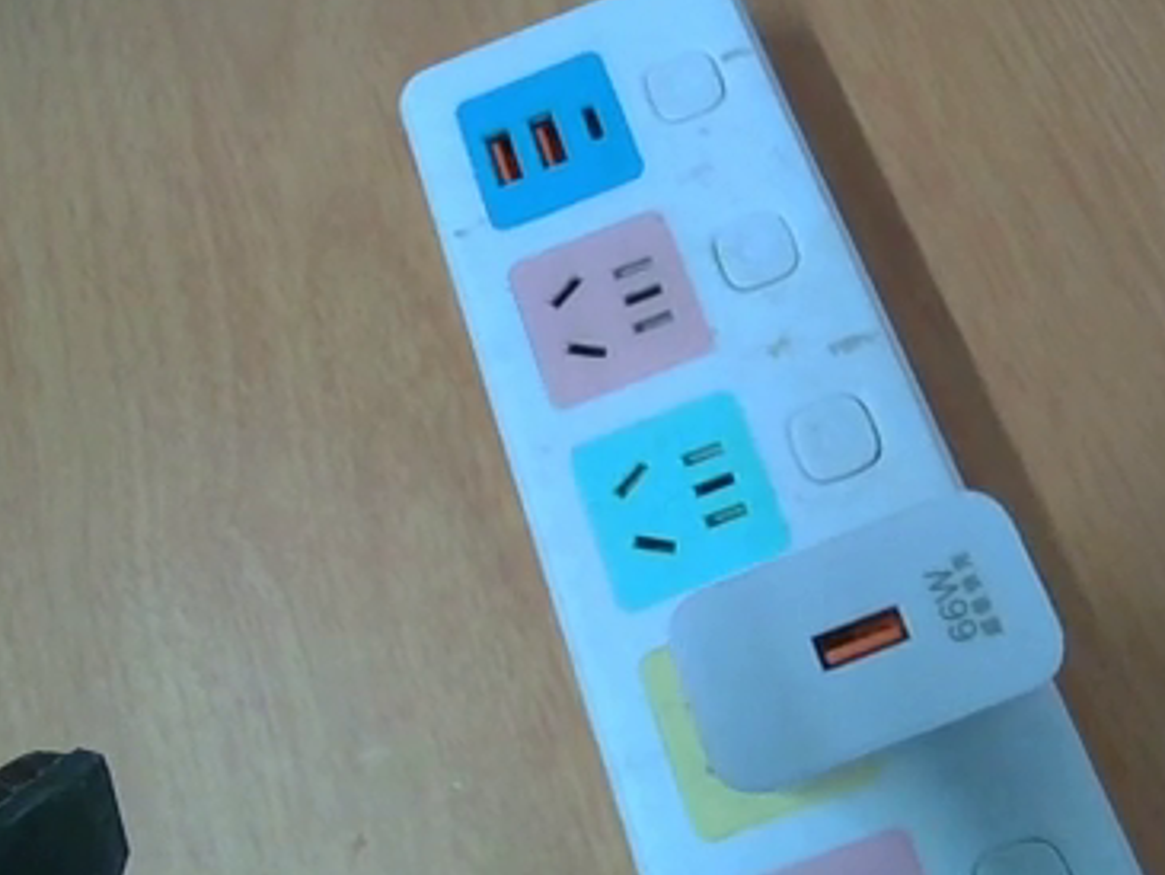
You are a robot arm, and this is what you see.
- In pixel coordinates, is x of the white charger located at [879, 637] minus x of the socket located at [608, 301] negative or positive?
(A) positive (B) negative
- A
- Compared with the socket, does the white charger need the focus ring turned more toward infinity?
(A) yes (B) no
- B
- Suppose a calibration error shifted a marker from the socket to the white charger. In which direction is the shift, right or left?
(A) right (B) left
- A
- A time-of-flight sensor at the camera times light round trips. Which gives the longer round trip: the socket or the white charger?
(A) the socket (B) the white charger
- A
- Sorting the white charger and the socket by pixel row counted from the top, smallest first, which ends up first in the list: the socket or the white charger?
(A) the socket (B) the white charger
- A
